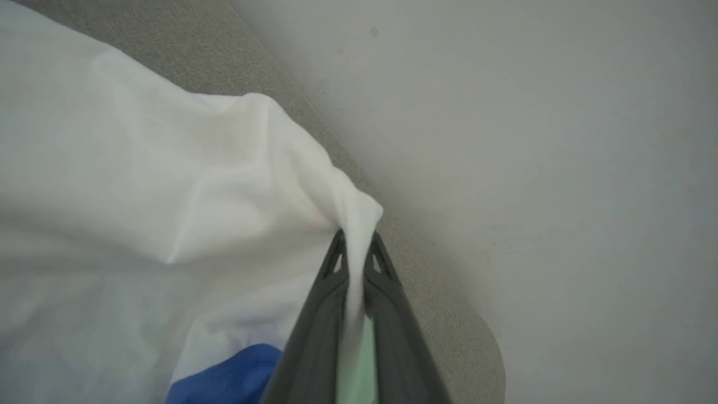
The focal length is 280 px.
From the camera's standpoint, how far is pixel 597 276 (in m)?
0.282

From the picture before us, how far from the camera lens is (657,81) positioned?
0.596 feet

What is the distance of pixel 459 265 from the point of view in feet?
1.287

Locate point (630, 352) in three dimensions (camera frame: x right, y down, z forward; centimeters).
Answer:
(31.4, 15.2, 30.4)

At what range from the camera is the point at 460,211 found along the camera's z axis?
1.127 ft

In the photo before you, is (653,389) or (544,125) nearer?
(544,125)

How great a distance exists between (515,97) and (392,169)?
164 millimetres

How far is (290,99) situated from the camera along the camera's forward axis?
0.250 meters

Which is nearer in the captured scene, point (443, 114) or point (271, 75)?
point (271, 75)

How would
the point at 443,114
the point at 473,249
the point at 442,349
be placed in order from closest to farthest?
the point at 442,349, the point at 443,114, the point at 473,249

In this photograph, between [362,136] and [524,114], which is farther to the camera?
[362,136]

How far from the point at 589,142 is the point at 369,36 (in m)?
0.233

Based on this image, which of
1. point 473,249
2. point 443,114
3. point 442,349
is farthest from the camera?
point 473,249

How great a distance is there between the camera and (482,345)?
0.875 feet

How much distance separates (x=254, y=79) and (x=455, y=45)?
0.596 ft

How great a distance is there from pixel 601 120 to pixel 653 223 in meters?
0.103

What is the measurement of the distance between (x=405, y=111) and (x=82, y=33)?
276 millimetres

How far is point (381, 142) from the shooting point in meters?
0.358

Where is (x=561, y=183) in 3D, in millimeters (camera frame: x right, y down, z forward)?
(190, -36, 257)

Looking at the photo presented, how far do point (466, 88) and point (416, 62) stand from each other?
0.189ft

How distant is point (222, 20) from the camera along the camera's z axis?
24.2cm

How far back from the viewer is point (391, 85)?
0.307 m

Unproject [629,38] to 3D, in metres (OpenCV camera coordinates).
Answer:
(0.186, -0.126, 0.179)
